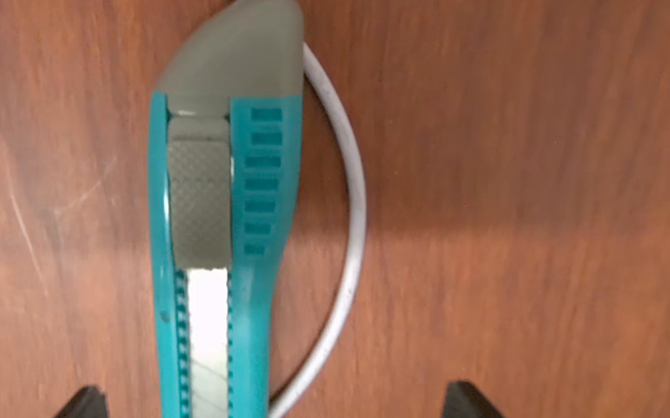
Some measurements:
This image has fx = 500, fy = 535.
**From where this photo was taken, how far away is pixel (x=275, y=120)?**
0.098 metres

**Does pixel (x=248, y=265) appear deeper in the image than pixel (x=127, y=324)?**
No

**how far pixel (x=127, y=324) from pixel (x=492, y=244)**
0.100 metres

**What's the range from the camera to pixel (x=105, y=268)?**
0.127 metres

**Say the depth of pixel (x=492, y=244).**
0.142 metres

**what's the real distance pixel (x=275, y=120) to pixel (x=248, y=265)**
0.031 metres

**Distance of pixel (x=396, y=288) from the lens?**
0.143 metres

